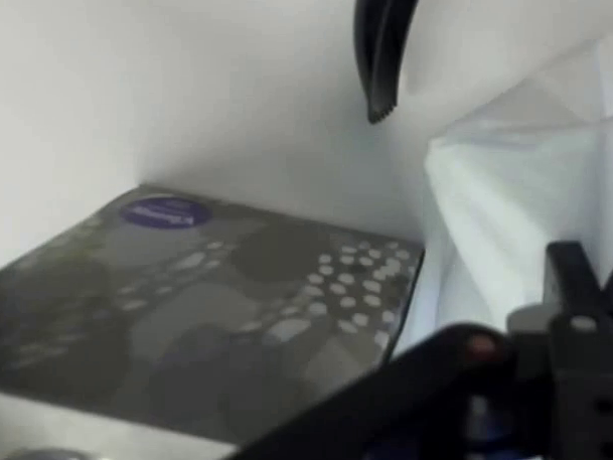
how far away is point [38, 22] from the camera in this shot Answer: Around 11.2 inches.
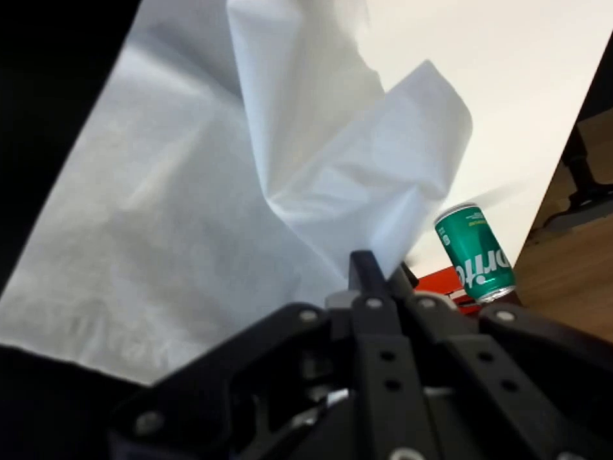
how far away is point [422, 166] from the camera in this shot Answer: Around 6.5 inches.
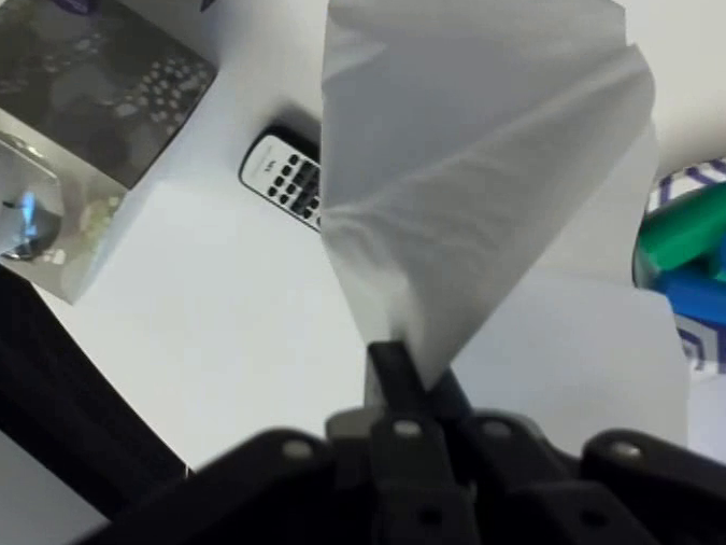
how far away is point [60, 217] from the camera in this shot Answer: Around 15.2 inches.
